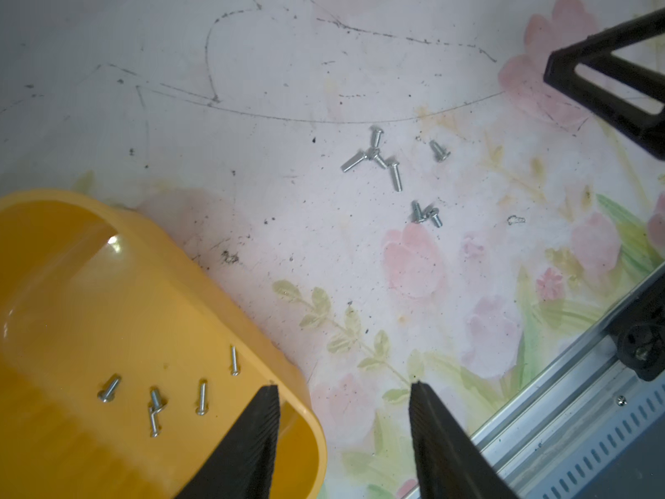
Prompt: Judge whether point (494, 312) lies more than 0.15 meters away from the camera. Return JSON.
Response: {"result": true}

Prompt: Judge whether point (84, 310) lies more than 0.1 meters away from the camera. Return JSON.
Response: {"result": true}

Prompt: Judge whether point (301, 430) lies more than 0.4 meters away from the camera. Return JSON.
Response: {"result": false}

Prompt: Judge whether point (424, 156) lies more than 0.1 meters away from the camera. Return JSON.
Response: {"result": true}

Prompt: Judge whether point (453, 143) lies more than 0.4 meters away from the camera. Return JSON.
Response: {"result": false}

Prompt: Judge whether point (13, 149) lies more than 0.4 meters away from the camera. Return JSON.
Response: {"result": false}

